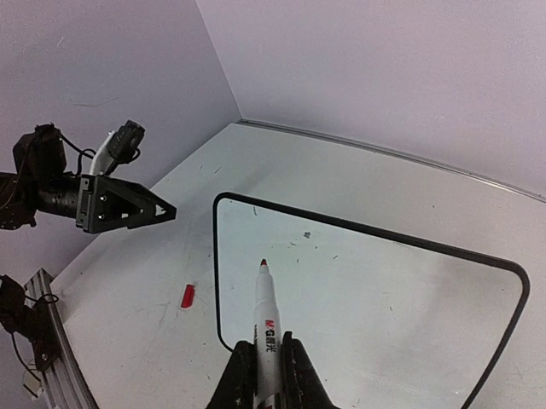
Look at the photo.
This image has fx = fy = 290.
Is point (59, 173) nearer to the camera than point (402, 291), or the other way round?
Point (402, 291).
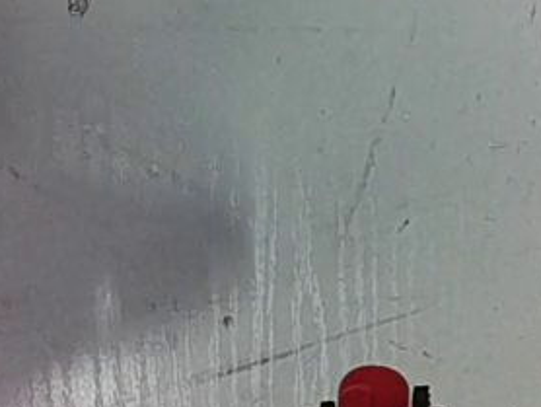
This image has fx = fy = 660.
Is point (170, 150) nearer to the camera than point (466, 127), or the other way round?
Point (170, 150).
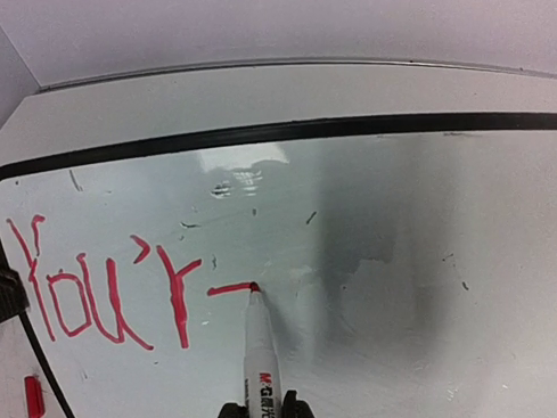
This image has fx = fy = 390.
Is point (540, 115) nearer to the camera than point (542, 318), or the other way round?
Point (540, 115).
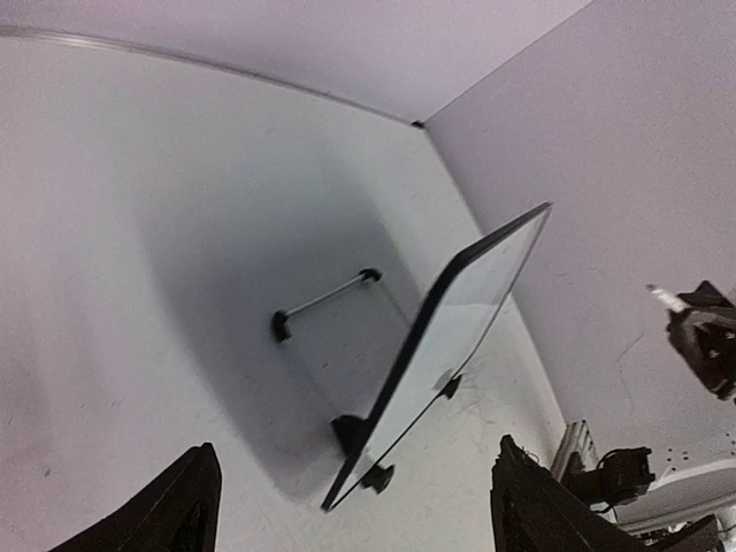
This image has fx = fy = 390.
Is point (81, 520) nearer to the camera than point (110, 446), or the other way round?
Point (81, 520).
